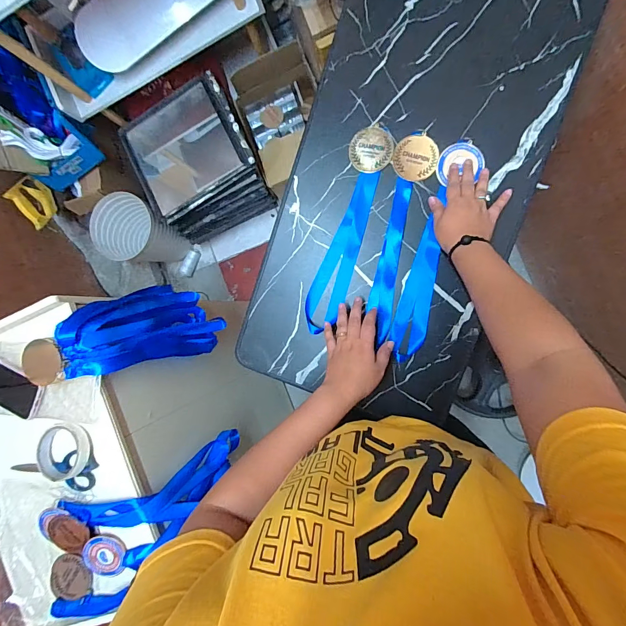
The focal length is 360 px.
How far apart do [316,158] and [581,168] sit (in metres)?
0.614

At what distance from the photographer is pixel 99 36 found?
0.963m

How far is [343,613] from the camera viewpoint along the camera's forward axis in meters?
0.224

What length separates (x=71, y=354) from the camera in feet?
1.848

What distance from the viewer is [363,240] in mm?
626

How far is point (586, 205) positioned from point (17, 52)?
55.13 inches

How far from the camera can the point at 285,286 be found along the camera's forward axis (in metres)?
0.659

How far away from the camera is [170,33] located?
3.208 ft

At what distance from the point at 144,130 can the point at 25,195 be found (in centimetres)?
40.6

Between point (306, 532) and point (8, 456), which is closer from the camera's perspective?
point (306, 532)

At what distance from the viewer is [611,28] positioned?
59.8 centimetres

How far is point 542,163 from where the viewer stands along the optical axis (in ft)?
1.867

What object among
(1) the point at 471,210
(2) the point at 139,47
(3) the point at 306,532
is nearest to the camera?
(3) the point at 306,532

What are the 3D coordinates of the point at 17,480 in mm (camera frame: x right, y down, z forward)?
(-516, 292, 621)

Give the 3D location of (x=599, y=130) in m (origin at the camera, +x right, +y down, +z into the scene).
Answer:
(0.570, -0.364, 0.708)

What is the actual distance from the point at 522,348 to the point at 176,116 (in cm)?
124.3

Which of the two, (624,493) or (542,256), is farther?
(542,256)

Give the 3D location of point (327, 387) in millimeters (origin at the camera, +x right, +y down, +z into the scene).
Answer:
(21, 107, 509)

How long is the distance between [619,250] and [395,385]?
0.605 metres

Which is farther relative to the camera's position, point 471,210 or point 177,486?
point 177,486

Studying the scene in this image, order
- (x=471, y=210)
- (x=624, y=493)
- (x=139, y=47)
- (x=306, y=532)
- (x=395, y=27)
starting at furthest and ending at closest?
(x=139, y=47)
(x=395, y=27)
(x=471, y=210)
(x=306, y=532)
(x=624, y=493)

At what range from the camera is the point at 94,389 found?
1.896ft

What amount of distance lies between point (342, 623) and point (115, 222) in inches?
51.92
